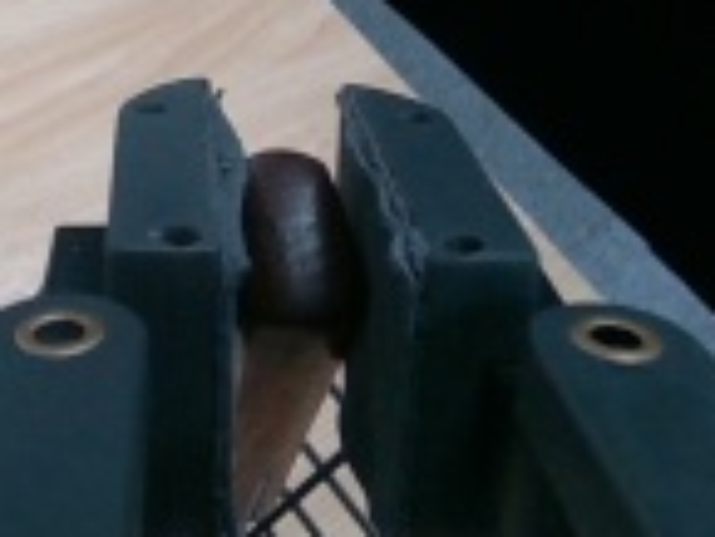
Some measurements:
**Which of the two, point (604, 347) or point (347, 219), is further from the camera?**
Point (347, 219).

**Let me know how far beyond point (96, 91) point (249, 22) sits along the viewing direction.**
Roughly 78 mm.

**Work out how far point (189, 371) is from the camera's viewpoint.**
Roughly 83 mm.

